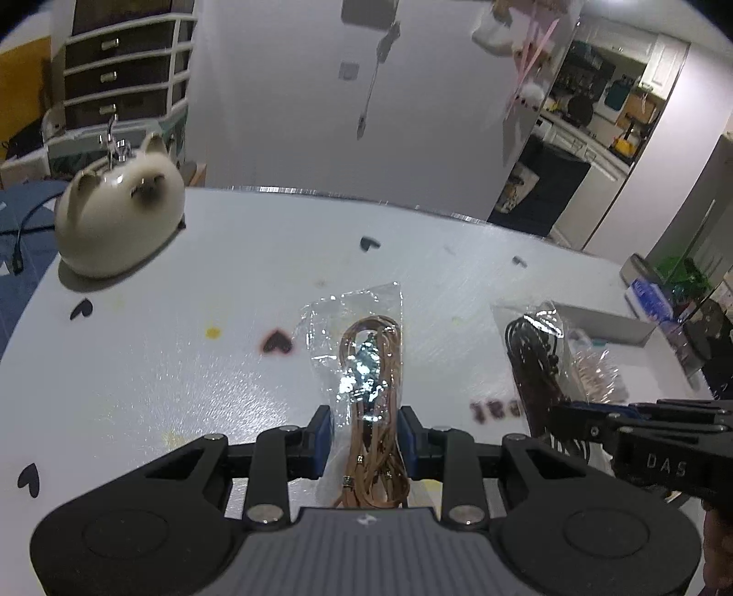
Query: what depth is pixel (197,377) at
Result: Pixel (197,377) sits 26.3 cm from the camera.
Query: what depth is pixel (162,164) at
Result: Pixel (162,164) sits 30.3 cm from the camera.
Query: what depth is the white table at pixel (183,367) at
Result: The white table at pixel (183,367) sits 26.5 cm from the camera.
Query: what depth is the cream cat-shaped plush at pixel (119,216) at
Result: The cream cat-shaped plush at pixel (119,216) sits 26.2 cm from the camera.
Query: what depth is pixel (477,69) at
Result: Pixel (477,69) sits 78.6 cm from the camera.
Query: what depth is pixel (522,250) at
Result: Pixel (522,250) sits 54.5 cm from the camera.
